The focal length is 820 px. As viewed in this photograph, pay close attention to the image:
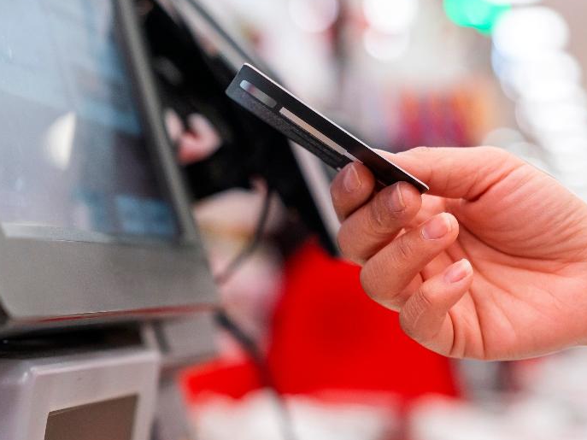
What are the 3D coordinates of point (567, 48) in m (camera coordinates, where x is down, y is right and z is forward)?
(-1.76, 2.82, 8.30)

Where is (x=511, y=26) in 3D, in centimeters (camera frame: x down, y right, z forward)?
(-181, 204, 760)

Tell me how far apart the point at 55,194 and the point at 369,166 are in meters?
0.25

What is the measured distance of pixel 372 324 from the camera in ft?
6.28

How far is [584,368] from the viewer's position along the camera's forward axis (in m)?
3.55

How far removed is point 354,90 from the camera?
291cm

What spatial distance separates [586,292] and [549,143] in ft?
42.8

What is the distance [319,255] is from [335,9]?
134cm

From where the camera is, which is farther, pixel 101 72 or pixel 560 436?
pixel 560 436

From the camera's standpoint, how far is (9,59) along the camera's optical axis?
646mm

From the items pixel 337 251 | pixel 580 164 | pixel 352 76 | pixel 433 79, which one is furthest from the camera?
pixel 580 164

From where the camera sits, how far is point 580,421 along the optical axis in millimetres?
2342

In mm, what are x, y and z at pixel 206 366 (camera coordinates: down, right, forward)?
(313, -185, 1746)

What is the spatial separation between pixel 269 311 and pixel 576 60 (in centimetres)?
764

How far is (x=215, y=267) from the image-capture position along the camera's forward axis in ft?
5.74

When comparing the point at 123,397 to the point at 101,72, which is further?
the point at 101,72

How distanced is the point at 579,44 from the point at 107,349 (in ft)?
27.3

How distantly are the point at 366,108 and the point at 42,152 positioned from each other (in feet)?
7.68

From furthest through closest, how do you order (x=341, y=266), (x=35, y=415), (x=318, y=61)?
(x=318, y=61), (x=341, y=266), (x=35, y=415)

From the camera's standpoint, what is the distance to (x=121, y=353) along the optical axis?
679mm

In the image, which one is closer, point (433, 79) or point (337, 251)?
point (337, 251)

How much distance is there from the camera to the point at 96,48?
82 cm

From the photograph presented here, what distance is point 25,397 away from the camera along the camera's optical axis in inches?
21.4
